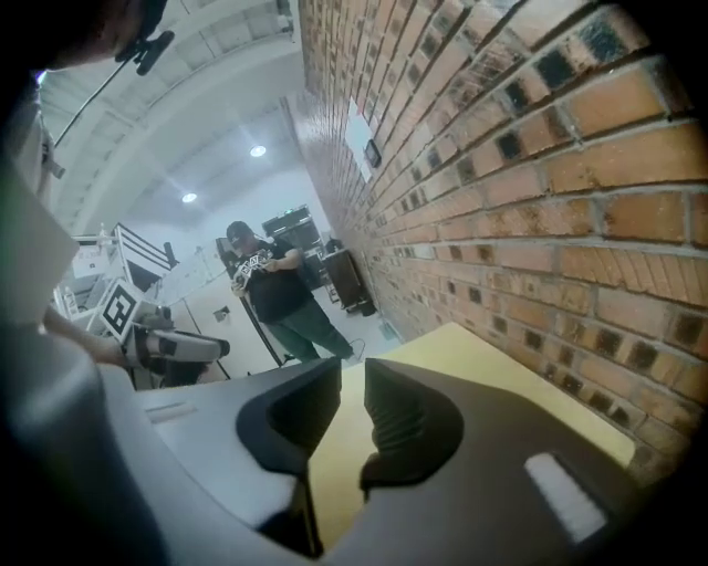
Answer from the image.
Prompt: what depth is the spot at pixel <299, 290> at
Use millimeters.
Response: Around 1256 millimeters

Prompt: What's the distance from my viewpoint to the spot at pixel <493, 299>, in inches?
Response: Around 12.9 inches

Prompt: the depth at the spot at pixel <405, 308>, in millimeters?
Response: Around 1078 millimeters

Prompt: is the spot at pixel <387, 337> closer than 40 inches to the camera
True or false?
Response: False

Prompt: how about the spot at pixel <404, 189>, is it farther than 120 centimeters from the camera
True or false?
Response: False

